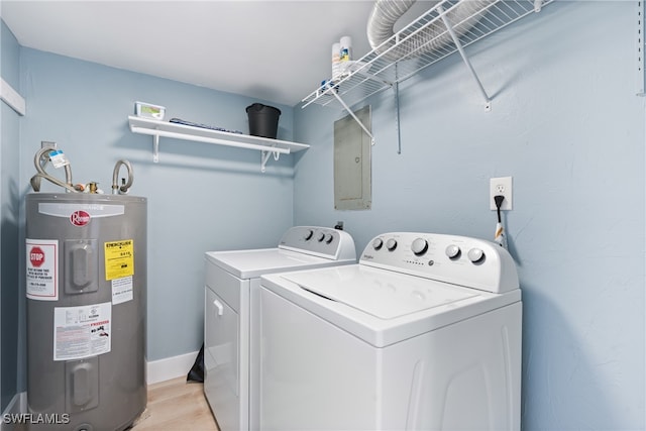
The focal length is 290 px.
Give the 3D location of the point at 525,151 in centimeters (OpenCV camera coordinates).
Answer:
(74, -23, 106)

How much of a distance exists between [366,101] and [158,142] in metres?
1.45

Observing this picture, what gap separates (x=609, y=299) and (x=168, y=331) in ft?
7.82

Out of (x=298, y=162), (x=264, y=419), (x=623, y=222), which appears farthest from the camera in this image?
(x=298, y=162)

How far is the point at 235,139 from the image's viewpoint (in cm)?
216

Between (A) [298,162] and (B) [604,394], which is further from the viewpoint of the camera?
(A) [298,162]

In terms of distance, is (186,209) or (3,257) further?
(186,209)

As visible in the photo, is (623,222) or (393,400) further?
(623,222)

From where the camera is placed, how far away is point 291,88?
2223mm

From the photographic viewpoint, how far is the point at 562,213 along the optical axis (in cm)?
96

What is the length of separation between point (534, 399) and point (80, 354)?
194 centimetres

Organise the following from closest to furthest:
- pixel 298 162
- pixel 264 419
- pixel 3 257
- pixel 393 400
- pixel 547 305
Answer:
pixel 393 400, pixel 547 305, pixel 264 419, pixel 3 257, pixel 298 162

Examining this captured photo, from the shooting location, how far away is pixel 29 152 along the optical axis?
5.52 feet

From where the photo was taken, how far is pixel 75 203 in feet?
4.45

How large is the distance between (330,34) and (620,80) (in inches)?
47.7

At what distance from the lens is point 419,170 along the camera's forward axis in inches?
57.7

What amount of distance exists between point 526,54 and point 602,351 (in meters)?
1.02

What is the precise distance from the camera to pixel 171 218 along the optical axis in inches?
82.3

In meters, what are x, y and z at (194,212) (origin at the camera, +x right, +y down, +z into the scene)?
(-0.96, -0.02, 2.17)

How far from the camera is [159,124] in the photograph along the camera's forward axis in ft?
5.90

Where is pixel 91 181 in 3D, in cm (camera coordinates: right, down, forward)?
(-146, -22, 184)

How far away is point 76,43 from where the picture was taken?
166cm

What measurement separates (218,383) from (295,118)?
2084mm
